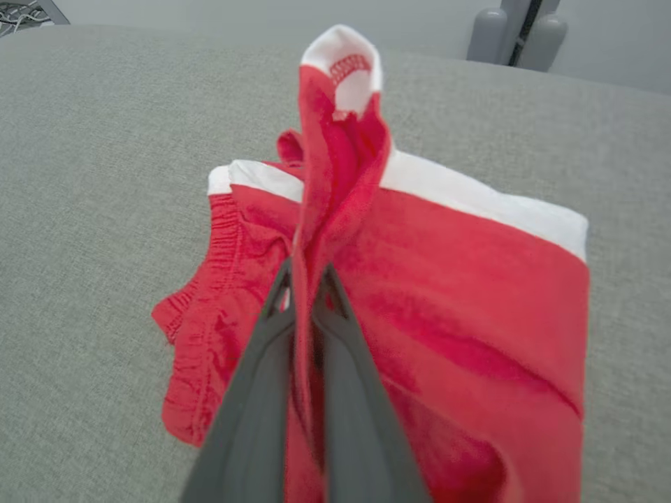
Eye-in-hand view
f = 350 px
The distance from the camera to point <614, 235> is 17 cm.
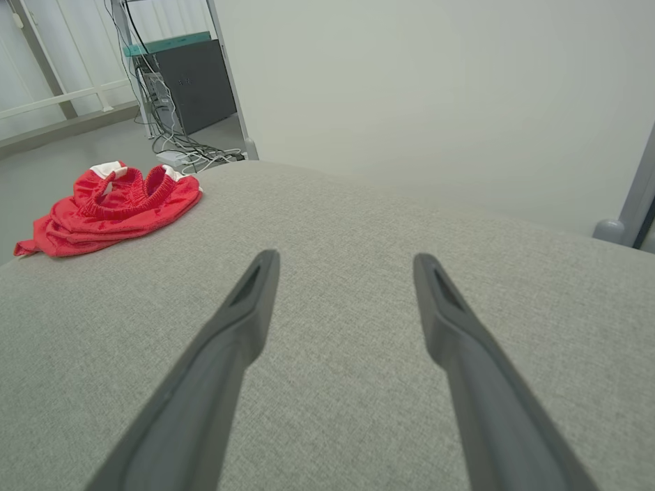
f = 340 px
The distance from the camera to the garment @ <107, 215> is 41 cm.
